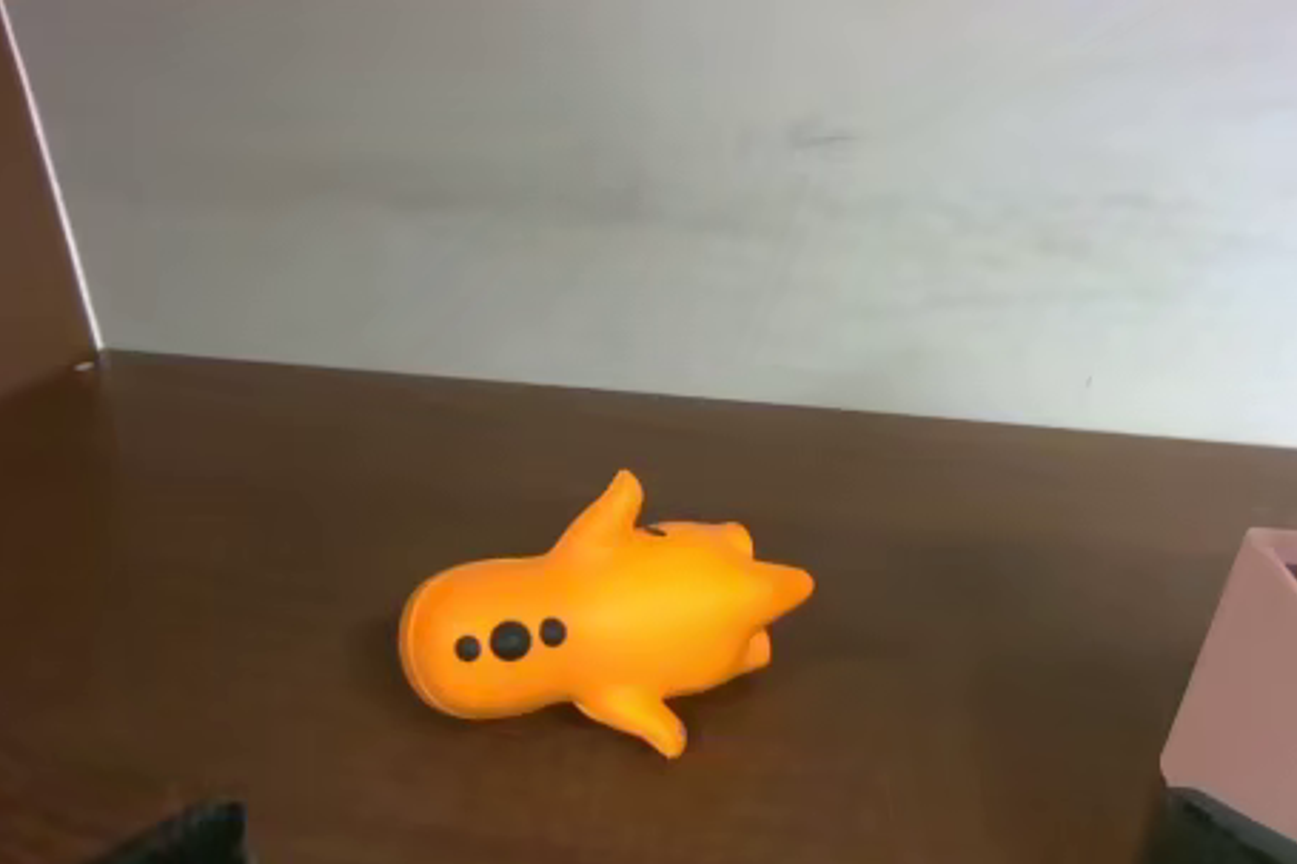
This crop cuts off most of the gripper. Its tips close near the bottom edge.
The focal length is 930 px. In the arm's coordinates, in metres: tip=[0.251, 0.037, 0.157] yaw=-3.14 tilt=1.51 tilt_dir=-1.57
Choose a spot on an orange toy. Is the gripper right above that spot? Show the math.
Orange toy: at (611, 625)
Spot straight below the gripper: below the picture
Gap right in the picture ≈ -0.029 m
Gap up in the picture ≈ 0.195 m
Picture right, in the arm's axes = (cos(yaw), sin(yaw)) = (cos(-3.14), sin(-3.14)) = (-1.000, -0.002)
Picture up, in the arm's axes = (-sin(yaw), cos(yaw)) = (0.002, -1.000)
Move = gap right · picture right + gap up · picture up = -0.029 · (-1.000, -0.002) + 0.195 · (0.002, -1.000) = (0.029, -0.195) m
Goal = tip + move = (0.251, 0.037) + (0.029, -0.195) = (0.280, -0.158) m
Length of the move = √(0.029² + (-0.195)²) = 0.197 m
Lined up (within 0.02 m)? 0.197 ≥ 0.02, so no
